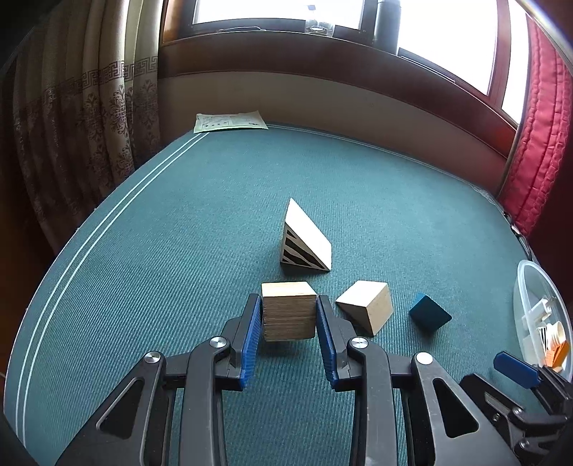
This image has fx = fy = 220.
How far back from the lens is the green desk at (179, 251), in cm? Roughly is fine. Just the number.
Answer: 17
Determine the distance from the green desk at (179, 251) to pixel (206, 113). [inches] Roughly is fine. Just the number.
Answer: 19
